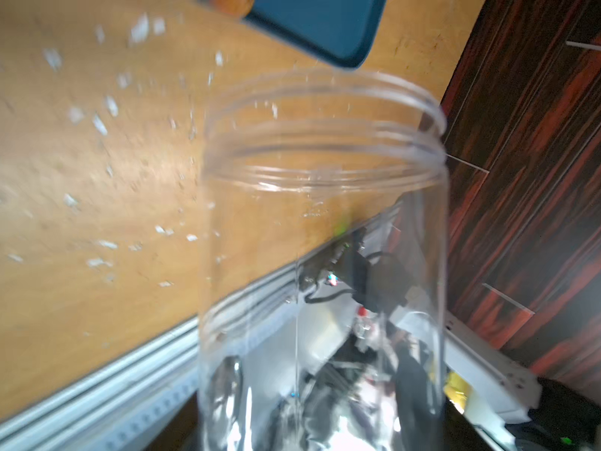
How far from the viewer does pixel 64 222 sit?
0.16 meters

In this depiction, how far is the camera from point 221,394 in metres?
0.08

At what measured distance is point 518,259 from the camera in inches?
21.38

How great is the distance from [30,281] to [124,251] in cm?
4.8

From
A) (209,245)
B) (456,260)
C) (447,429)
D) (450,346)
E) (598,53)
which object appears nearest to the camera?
(447,429)

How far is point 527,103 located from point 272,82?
1.787 feet

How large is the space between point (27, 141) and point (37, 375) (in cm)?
16.2

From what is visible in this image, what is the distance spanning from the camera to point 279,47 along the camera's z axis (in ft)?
0.66

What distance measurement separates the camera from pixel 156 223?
7.91 inches

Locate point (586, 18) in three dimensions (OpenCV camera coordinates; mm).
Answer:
(478, -324, 396)

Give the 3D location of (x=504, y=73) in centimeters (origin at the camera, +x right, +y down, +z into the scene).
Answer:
(40.6, -28.3, 48.1)

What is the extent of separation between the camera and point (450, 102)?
554mm

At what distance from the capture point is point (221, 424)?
0.08 m

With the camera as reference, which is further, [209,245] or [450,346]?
[450,346]

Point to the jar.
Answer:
[323,234]

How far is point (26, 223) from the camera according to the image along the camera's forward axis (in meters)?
0.15

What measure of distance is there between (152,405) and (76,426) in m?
0.07

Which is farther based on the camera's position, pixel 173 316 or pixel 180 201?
pixel 173 316
